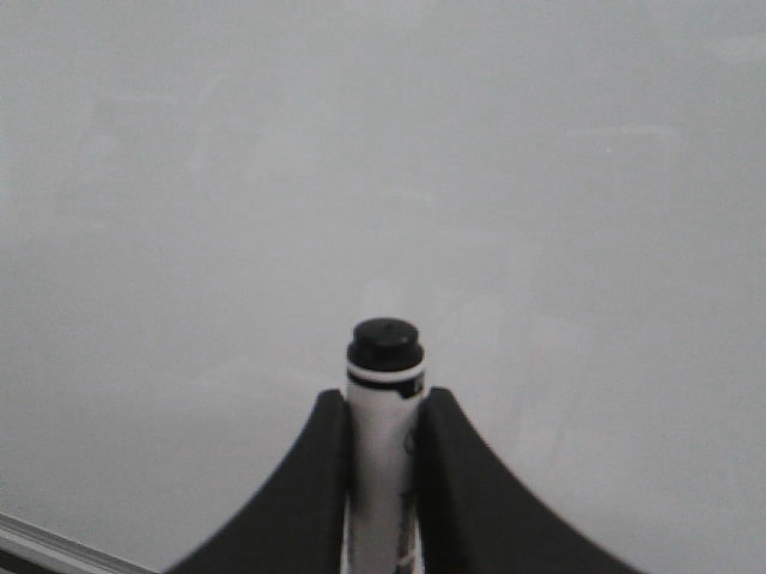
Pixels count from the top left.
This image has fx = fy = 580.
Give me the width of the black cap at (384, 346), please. 1.4 centimetres
